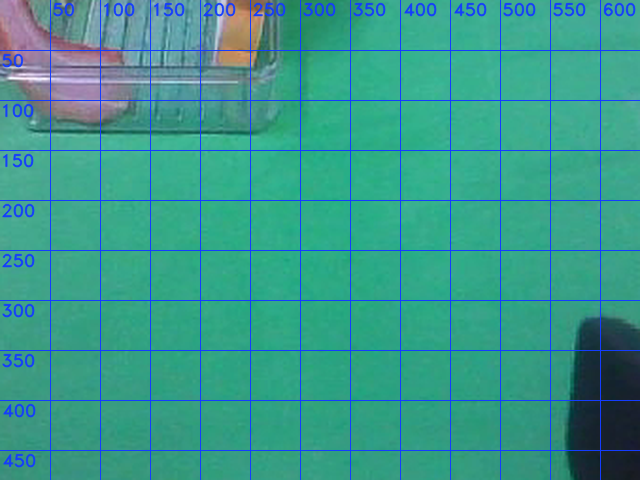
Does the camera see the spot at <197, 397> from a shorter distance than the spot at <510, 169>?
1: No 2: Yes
2
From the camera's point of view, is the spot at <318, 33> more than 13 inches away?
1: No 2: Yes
2
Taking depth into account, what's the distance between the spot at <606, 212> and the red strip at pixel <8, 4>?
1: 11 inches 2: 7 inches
1
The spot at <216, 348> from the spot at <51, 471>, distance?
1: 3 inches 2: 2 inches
1
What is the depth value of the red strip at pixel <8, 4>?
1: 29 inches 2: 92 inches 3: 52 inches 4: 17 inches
4
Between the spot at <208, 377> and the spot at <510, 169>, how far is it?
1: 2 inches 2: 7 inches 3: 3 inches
2
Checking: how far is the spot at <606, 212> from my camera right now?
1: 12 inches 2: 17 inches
2
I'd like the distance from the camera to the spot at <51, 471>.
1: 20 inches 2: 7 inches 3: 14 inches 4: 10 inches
3
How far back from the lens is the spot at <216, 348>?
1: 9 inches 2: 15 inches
2
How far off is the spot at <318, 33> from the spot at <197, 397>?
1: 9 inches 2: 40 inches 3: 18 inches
1
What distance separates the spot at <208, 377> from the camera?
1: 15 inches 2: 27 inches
1
